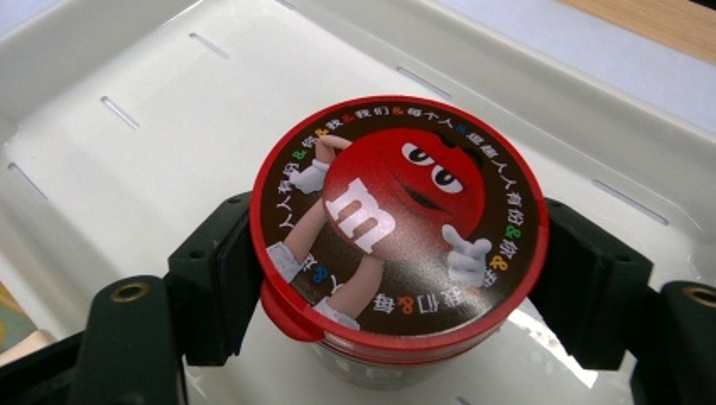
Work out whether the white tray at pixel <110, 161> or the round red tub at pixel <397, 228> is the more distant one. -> The white tray.
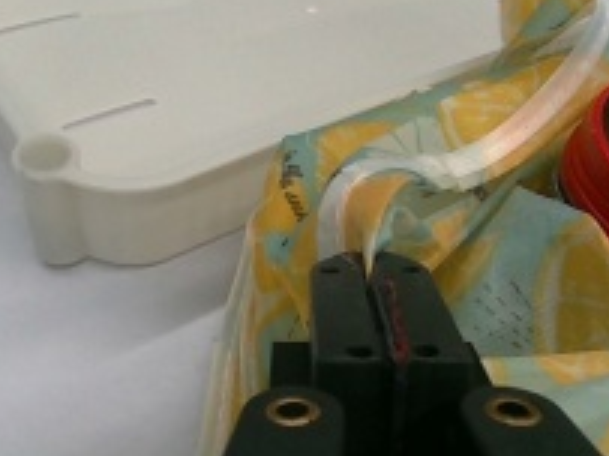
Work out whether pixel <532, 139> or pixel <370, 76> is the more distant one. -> Pixel <370, 76>.
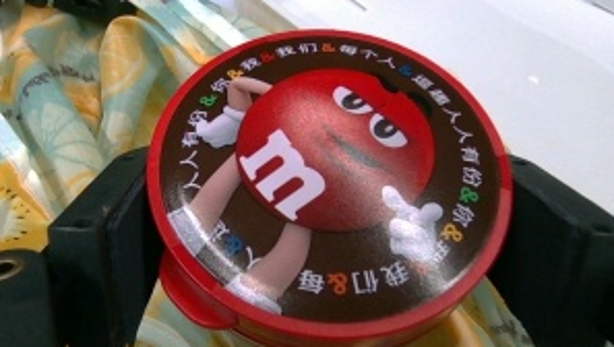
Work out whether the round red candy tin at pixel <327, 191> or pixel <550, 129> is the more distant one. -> Pixel <550, 129>.
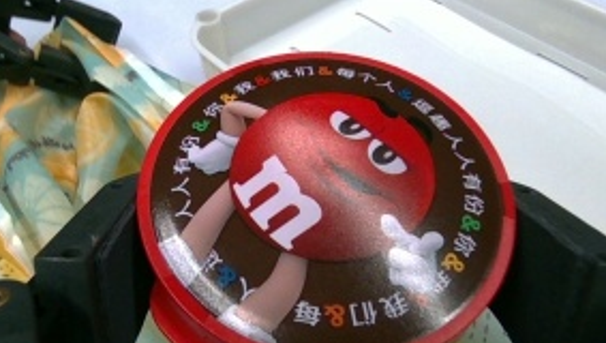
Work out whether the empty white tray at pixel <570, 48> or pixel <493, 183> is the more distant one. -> The empty white tray at pixel <570, 48>.
